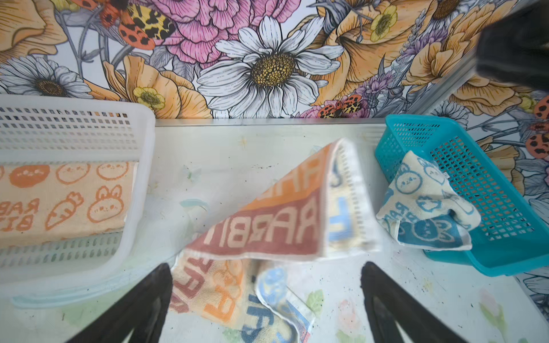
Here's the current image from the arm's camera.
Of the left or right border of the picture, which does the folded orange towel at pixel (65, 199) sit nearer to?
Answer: Left
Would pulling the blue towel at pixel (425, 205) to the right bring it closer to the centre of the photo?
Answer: No
